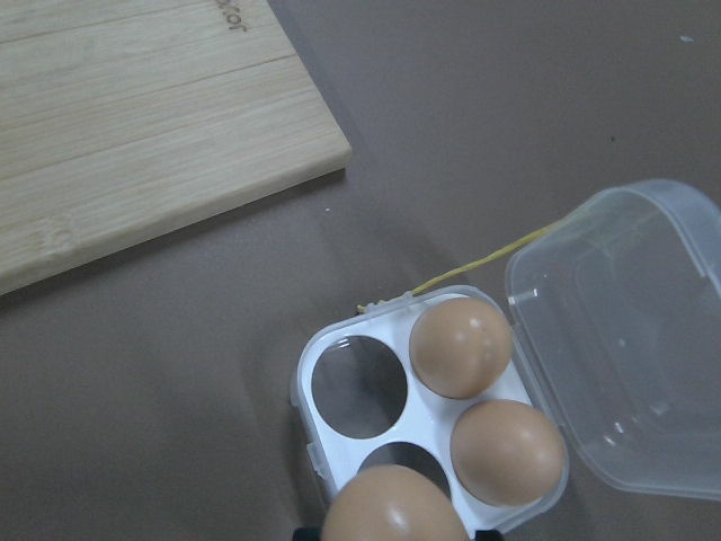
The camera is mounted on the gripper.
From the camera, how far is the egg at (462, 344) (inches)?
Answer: Close to 8.3 inches.
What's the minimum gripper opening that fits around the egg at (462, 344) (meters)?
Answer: The egg at (462, 344): about 0.044 meters.
